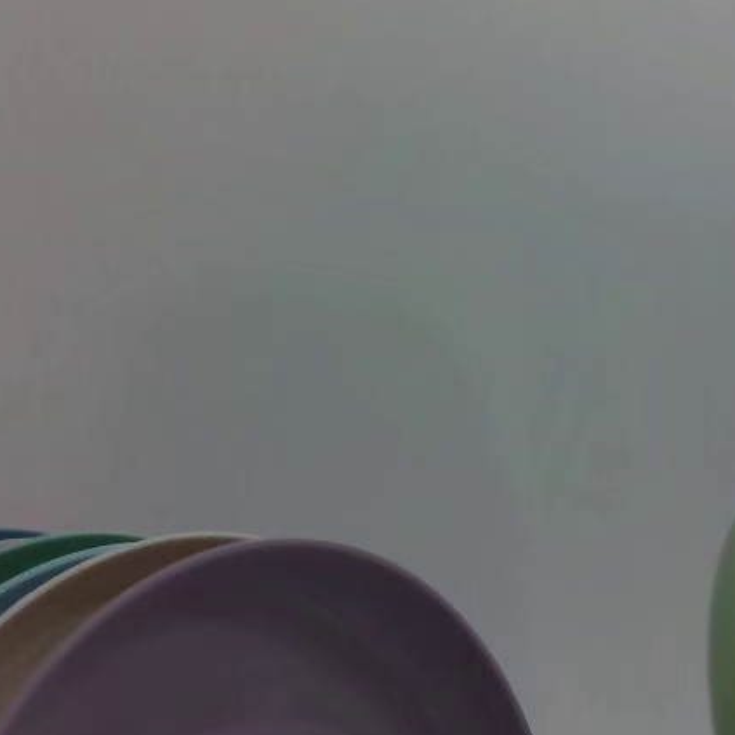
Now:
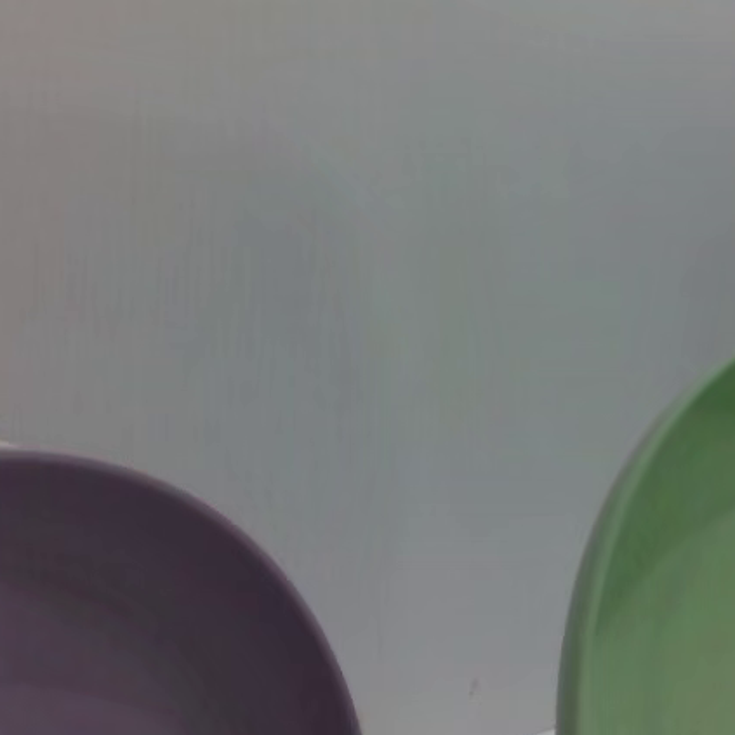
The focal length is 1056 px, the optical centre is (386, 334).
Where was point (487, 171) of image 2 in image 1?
[591, 322]
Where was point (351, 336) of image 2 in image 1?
[482, 466]
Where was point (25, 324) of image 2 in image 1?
[223, 461]
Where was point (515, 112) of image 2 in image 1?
[612, 271]
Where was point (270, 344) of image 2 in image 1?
[414, 475]
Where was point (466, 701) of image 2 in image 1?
out of view
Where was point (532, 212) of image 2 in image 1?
[632, 356]
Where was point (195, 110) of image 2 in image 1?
[352, 283]
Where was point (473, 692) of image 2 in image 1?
out of view
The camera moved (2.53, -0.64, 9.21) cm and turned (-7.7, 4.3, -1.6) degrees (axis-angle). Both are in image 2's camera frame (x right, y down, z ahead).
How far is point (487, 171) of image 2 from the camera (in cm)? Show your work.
In image 1: (591, 322)
Lens distortion: small
Without the rotation = (591, 322) rotated by (7.7, -4.3, 1.6) degrees = (514, 185)
Disparity in x = 514 - 487 = 27 px
Pixels from centre = 514 - 386 = 128 px
Depth = (focal length * move right - pixels from centre * move ahead) / disparity = (1056 * 2.53 - 128 * 9.21) / 27 = (2671.68 - 1178.88) / 27 = 1492.8 / 27 = 55.3 cm
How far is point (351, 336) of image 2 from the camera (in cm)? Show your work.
In image 1: (482, 466)
Lens distortion: small
Without the rotation = (482, 466) rotated by (7.7, -4.3, 1.6) degrees = (400, 325)
Disparity in x = 400 - 351 = 49 px
Pixels from centre = 400 - 386 = 14 px
Depth = (focal length * move right - pixels from centre * move ahead) / disparity = (1056 * 2.53 - 14 * 9.21) / 49 = (2671.68 - 128.94) / 49 = 2542.74 / 49 = 51.9 cm
